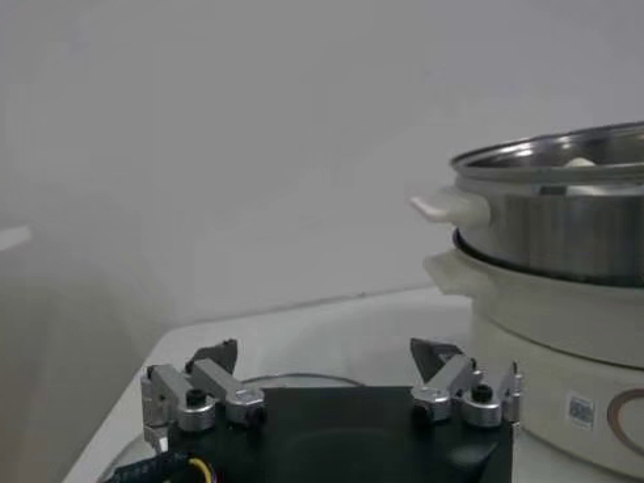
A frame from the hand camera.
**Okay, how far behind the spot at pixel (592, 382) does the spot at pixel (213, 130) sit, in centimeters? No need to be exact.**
33 cm

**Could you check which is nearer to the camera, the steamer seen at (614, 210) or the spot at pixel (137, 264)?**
The steamer seen at (614, 210)

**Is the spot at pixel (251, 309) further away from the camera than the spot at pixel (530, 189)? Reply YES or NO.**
YES

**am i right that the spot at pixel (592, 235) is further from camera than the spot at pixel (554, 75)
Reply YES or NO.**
NO

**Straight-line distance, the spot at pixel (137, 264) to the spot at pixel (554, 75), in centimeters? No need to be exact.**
68 cm

